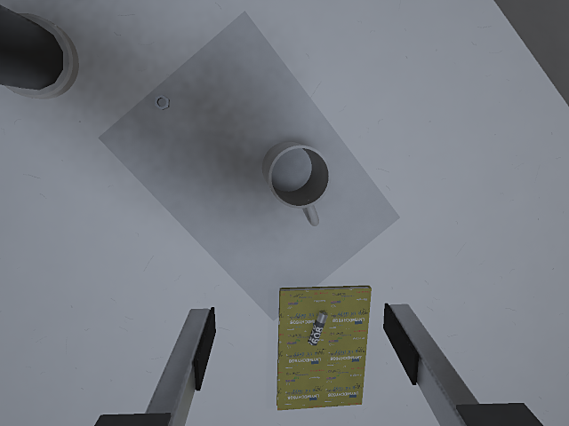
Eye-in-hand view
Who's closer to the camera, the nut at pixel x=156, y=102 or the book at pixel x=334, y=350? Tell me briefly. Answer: The nut is in front.
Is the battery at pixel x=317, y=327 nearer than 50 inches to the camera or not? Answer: Yes
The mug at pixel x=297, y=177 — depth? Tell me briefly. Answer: Depth: 20.3 inches.
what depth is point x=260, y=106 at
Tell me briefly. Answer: Depth: 19.4 inches.
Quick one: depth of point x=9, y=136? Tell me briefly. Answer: Close to 18.3 inches.
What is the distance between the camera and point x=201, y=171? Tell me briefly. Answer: Maybe 19.8 inches.
